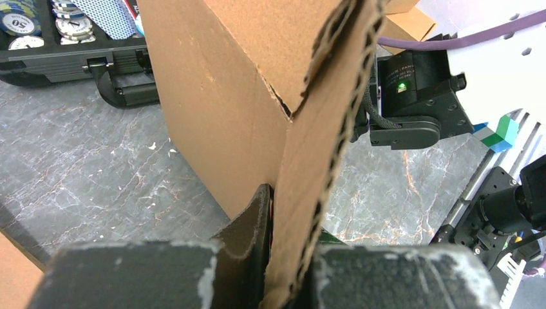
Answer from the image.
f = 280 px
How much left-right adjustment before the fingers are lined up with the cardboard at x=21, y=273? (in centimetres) left by 22.9
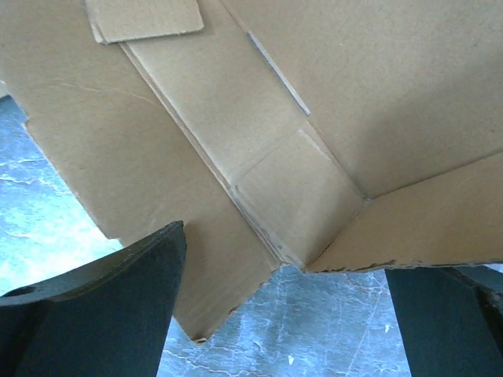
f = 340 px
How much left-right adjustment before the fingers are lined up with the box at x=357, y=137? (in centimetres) right by 3.8
